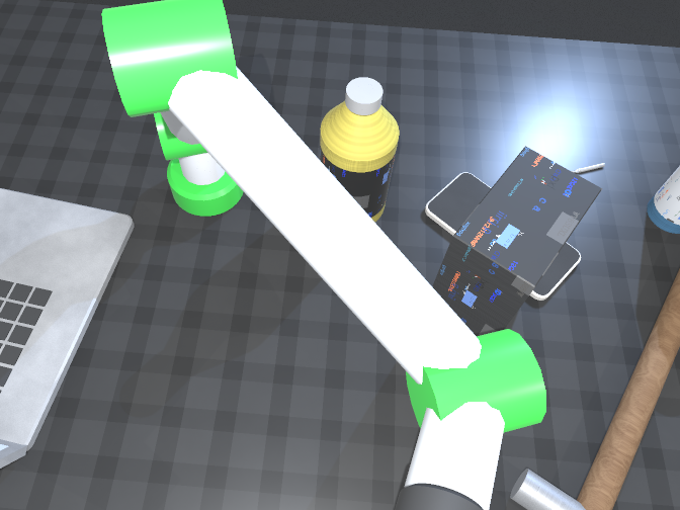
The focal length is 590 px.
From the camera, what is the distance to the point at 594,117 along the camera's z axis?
2.277 feet

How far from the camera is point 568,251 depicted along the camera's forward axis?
59.0cm

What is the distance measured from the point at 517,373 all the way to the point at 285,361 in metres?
0.248

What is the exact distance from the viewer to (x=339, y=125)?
502 millimetres

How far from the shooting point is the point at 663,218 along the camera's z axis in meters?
0.610

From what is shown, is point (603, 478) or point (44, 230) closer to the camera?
point (603, 478)

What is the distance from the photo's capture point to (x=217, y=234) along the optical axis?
58.9 centimetres

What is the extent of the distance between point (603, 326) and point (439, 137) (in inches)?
10.33

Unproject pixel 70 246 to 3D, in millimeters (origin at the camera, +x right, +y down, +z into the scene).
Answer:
(-258, -8, 560)

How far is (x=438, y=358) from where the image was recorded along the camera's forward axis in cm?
32.6

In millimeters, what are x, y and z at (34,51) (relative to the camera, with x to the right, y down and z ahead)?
(-369, -246, 706)

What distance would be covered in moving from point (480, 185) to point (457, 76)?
0.556 ft

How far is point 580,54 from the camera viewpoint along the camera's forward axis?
2.454ft

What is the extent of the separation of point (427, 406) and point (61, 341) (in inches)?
13.44

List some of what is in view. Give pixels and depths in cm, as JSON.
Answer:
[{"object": "box", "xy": [511, 240], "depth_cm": 39.6}]

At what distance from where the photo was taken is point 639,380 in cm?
51.1
